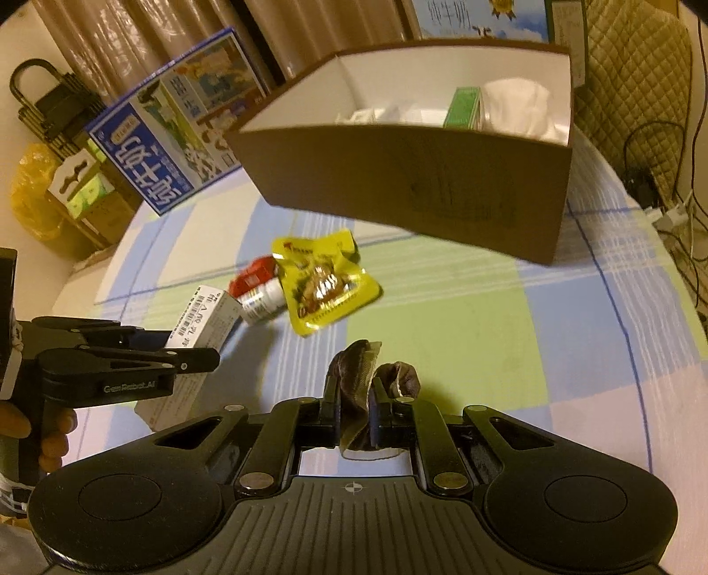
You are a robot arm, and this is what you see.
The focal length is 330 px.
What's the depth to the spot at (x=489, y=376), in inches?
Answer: 8 inches.
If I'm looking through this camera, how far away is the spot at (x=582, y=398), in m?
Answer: 0.18 meters.
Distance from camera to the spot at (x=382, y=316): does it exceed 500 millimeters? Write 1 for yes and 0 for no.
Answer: 0
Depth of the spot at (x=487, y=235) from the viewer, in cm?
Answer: 26 centimeters.
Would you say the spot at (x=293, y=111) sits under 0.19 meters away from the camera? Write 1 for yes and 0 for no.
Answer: 0
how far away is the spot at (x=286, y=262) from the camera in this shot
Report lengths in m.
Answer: 0.31 meters.
